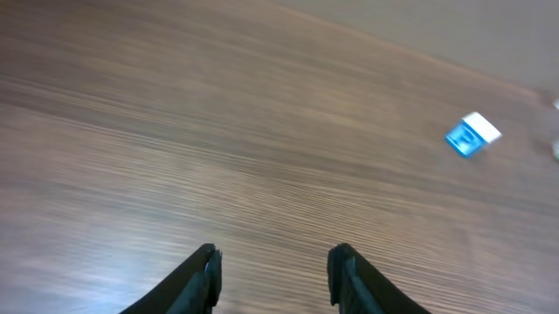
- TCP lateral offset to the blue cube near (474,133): 19 cm to the right.
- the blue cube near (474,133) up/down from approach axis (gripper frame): 3 cm down.
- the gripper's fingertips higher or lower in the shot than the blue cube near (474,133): Lower.
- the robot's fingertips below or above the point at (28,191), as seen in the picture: Below.
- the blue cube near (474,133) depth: 28 cm.
